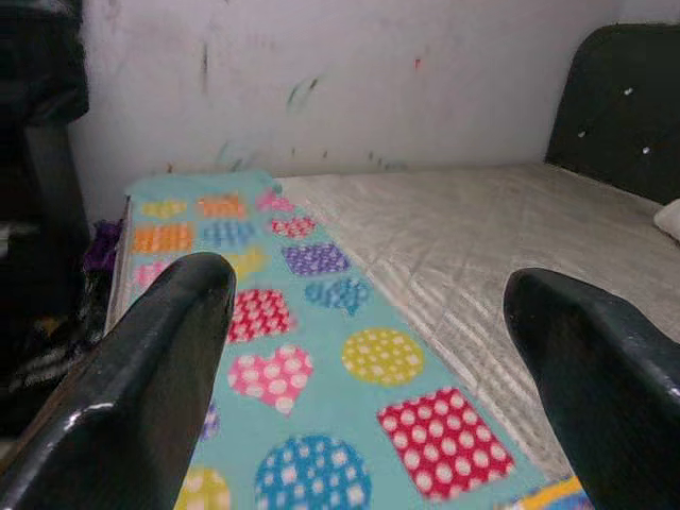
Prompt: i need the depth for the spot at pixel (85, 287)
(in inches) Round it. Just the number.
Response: 38

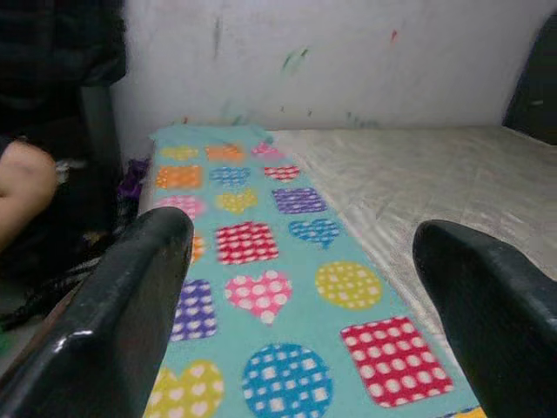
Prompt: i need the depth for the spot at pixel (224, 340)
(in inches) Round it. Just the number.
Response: 21

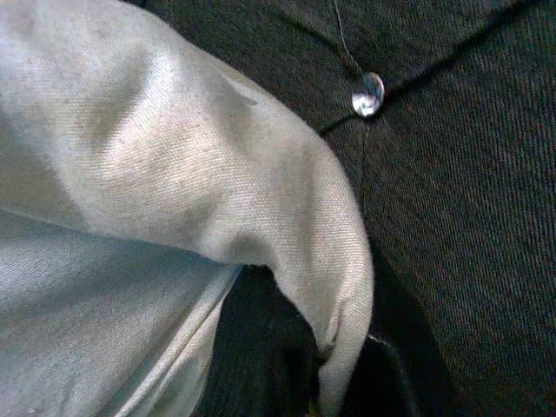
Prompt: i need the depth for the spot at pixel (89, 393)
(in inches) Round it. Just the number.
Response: 3

